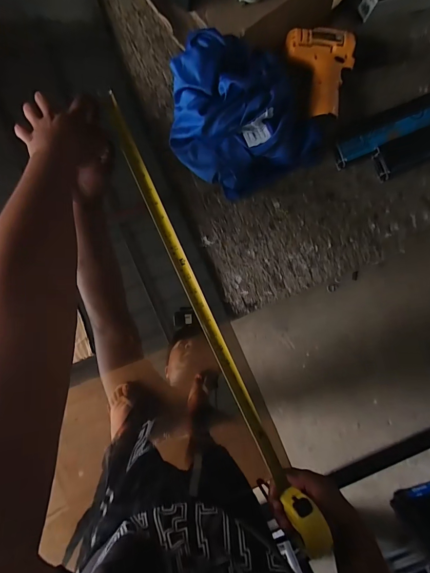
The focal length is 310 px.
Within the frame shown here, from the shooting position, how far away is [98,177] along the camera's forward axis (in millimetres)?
542

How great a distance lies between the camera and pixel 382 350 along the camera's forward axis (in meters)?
1.359

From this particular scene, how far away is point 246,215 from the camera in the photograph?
538 mm

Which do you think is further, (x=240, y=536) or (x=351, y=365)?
(x=351, y=365)

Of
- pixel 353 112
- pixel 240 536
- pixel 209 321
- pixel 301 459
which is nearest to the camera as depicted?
pixel 240 536

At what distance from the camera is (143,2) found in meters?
0.549

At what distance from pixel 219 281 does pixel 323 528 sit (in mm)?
381

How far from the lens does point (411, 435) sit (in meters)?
1.344

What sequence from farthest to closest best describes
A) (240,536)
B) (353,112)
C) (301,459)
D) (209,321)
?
(301,459), (353,112), (209,321), (240,536)

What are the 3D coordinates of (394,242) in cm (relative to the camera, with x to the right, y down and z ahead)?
(31.7, -7.7, 55.7)

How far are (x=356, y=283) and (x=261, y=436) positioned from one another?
1.057 metres

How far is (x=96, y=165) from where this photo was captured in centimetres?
53.3

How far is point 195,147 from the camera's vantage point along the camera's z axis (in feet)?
1.636

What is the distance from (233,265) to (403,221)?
317 mm

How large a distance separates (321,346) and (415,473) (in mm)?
662

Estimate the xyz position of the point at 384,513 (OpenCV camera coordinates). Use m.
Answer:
(0.700, 0.938, 1.297)

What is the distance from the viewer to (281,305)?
1340 millimetres

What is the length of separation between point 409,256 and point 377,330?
0.344 m

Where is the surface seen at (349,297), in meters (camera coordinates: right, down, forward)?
(0.585, 0.049, 1.369)

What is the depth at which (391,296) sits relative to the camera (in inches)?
53.86

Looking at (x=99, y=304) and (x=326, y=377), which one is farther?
(x=326, y=377)

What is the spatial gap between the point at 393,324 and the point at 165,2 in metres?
1.364
